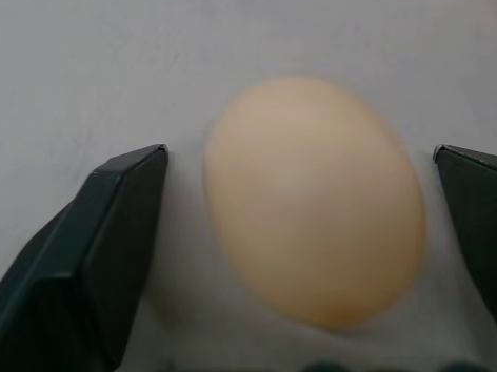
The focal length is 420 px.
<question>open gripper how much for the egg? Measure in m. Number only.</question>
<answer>0.046</answer>
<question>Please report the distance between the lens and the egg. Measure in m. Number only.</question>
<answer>0.075</answer>
